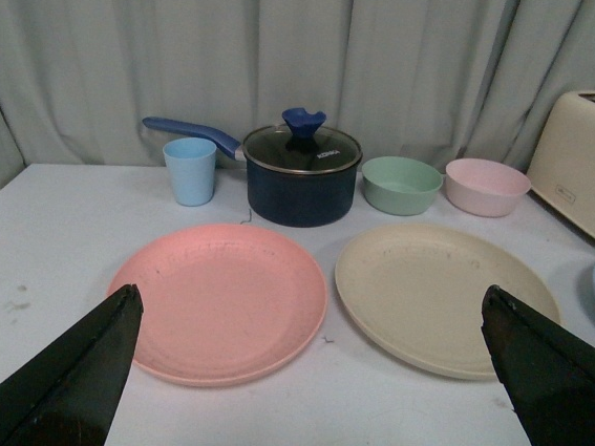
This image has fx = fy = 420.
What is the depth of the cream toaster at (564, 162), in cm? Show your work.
Real size ≈ 18.1 cm
Edge pixels: (564, 93), (564, 215)
Apparent size = 215 - 93 = 122 px
Distance from the camera = focal length × real size / apparent size = 420 × 18.1 / 122 = 62.3 cm
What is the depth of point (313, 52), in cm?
59.8
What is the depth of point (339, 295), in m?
0.468
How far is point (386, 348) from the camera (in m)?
0.382
